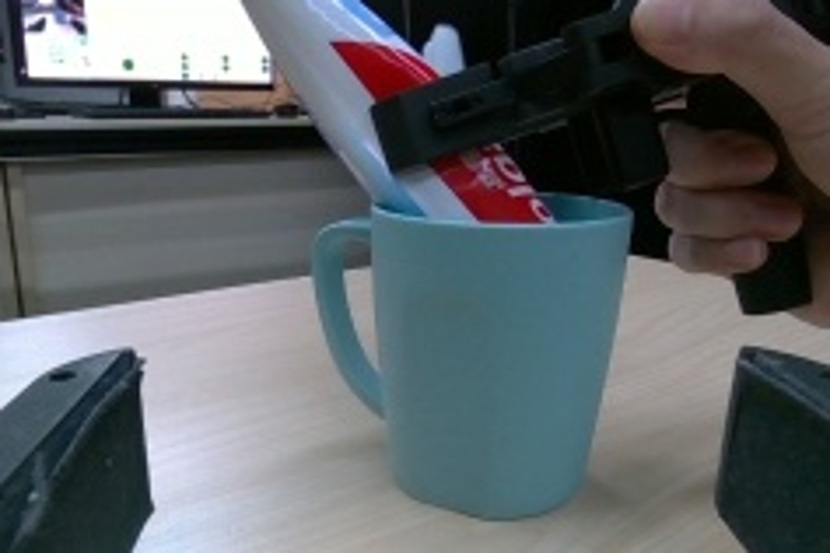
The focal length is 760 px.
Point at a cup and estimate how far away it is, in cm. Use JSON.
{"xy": [495, 292], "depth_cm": 22.8}
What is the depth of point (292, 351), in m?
0.43
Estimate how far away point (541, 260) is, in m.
0.23
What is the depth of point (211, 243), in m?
1.63
